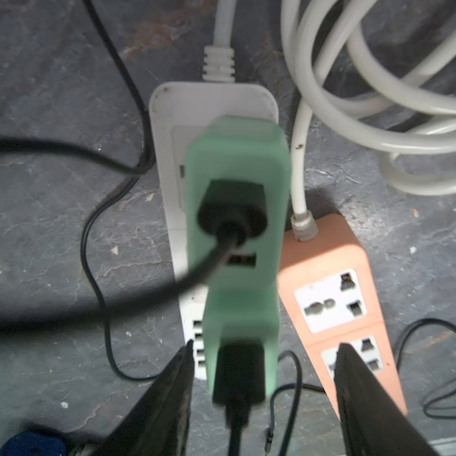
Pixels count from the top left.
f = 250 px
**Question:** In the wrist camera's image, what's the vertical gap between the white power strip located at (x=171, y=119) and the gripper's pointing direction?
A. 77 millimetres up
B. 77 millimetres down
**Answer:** A

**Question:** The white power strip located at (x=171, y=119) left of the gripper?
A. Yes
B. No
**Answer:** A

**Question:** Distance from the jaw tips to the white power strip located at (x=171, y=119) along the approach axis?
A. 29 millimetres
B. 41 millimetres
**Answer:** B

